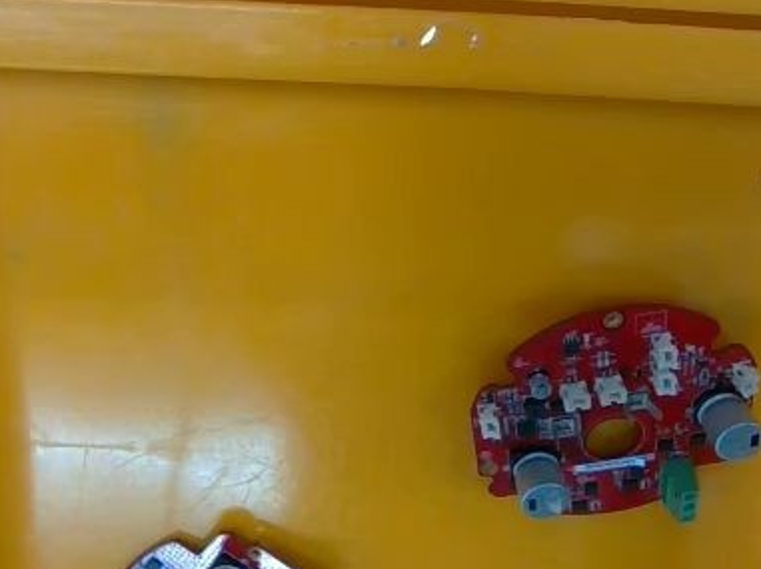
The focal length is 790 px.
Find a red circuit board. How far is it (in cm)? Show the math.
Pixel: (552, 380)
Edge pixels: (474, 429), (755, 389)
Size in pixels = √((755 − 474)² + (429 − 389)²) = 284 px
True size ≈ 8.8 cm
Distance from the camera = focal length × true size / size in pixels = 790 × 8.8 / 284 = 24.5 cm
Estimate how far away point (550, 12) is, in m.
0.154
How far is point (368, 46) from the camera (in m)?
0.155
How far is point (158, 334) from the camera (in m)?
0.251
